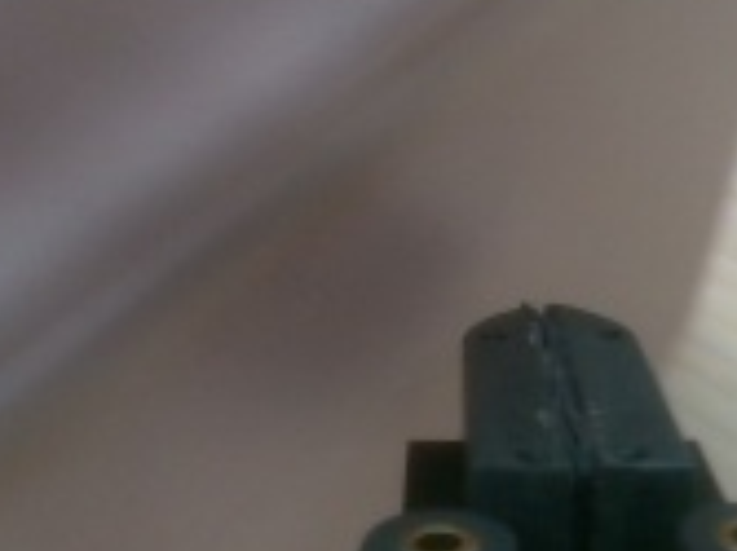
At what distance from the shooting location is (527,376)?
9.1cm

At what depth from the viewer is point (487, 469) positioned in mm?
76

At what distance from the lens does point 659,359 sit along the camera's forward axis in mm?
198

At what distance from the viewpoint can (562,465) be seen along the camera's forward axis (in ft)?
0.250

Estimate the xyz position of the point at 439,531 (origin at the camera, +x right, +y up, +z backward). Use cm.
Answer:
(0.5, -1.9, -7.1)

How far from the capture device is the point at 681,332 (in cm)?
20.6

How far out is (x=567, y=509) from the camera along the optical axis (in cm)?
7.5

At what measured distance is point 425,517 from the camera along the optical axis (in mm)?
73

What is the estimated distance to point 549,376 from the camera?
0.092 metres

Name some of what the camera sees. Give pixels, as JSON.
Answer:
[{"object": "box wall", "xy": [68, 125]}]
